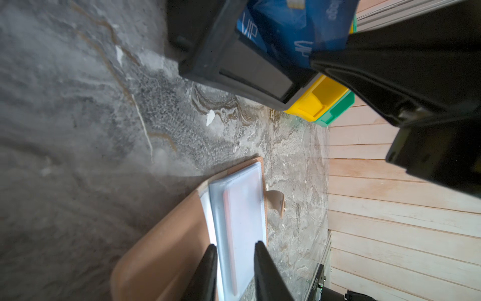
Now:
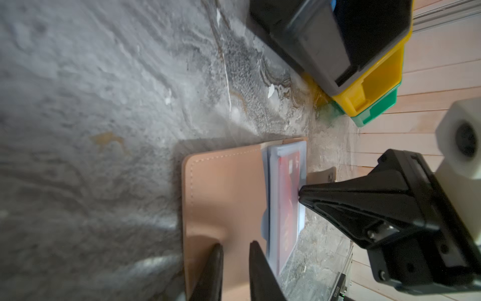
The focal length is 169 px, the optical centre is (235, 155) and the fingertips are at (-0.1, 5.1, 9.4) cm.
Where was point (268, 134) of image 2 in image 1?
[210, 163]
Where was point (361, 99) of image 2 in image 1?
[316, 106]
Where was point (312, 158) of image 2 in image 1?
[273, 169]
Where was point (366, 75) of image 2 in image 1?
[313, 87]
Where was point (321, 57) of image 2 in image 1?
[255, 84]
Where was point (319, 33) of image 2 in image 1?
[241, 65]
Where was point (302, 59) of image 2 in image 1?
[233, 87]
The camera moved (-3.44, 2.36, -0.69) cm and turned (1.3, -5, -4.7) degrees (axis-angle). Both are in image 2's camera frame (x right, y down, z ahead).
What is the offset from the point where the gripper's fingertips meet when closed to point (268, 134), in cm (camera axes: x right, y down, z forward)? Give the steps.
In image 1: (210, 163)
Lens distortion: small
Without the rotation = (210, 163) rotated by (-1.3, 5, 4.7) degrees = (224, 165)
Parallax in x = 224 - 268 = -44 px
Pixels from centre = 224 - 235 = -11 px
Depth = (focal length * move right - pixels from centre * move ahead) / parallax = (169 * (-3.44) - (-11) * (-0.69)) / (-44) = (-581.36 - 7.59) / (-44) = -588.95 / (-44) = 13.4 cm
Right of the camera = (x - centre x) * depth / focal length = (268 - 235) * 13.4 / 169 = 2.6 cm
Down from the camera = (y - centre y) * depth / focal length = (134 - 155) * 13.4 / 169 = -1.7 cm
From the fingertips = (right, down, depth) - fingertips = (2.6, -1.7, 13.4) - (-0.1, 5.1, 9.4) = (2.7, -6.8, 4.0) cm
Between the fingers? no
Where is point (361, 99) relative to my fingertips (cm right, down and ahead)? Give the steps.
In image 1: (316, 106)
Lens distortion: small
Without the rotation = (316, 106) rotated by (-1.3, 5, 4.7) degrees = (338, 116)
Parallax in x = 338 - 361 = -23 px
Pixels from centre = 338 - 235 = 103 px
Depth = (focal length * move right - pixels from centre * move ahead) / parallax = (169 * (-3.44) - 103 * (-0.69)) / (-23) = (-581.36 - (-71.07)) / (-23) = -510.29 / (-23) = 22.2 cm
Right of the camera: about 16.6 cm
Down from the camera: about -6.8 cm
From the fingertips = (right, down, depth) - fingertips = (16.6, -6.8, 22.2) - (-0.1, 5.1, 9.4) = (16.7, -11.9, 12.8) cm
Between the fingers? no
